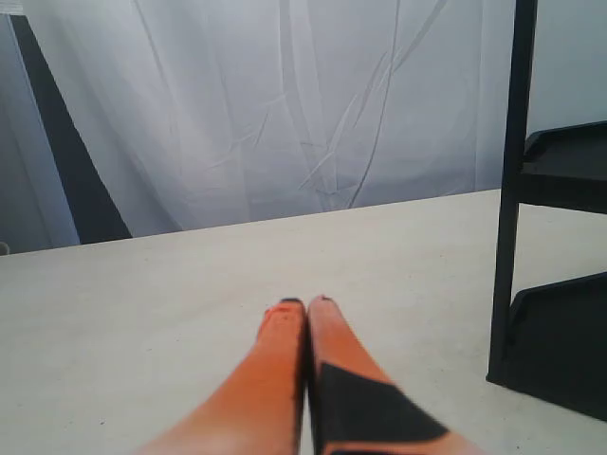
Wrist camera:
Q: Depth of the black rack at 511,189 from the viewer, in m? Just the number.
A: 0.318
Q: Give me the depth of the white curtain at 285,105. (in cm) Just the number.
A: 70.6
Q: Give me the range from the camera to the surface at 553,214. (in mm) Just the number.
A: 633
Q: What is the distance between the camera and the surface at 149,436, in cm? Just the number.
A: 36.4
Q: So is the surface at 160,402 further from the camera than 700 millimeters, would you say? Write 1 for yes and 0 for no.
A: 0
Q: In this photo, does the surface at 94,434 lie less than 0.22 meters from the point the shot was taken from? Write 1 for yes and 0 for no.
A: 0
